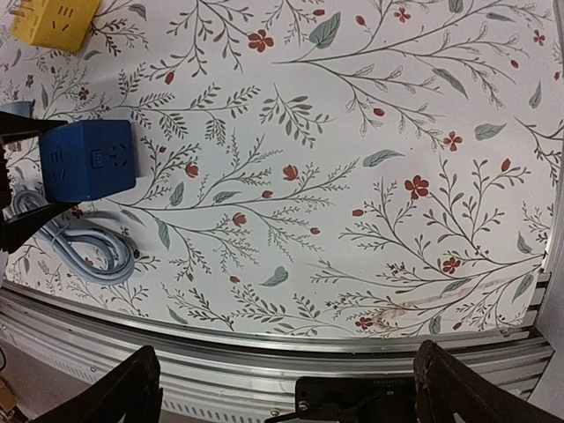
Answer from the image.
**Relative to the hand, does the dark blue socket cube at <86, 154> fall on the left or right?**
Left.

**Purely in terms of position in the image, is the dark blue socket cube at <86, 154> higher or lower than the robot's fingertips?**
Higher.

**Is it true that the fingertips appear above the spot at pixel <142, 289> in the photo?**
No.

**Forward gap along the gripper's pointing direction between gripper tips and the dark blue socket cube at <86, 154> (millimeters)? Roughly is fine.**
Roughly 116mm.

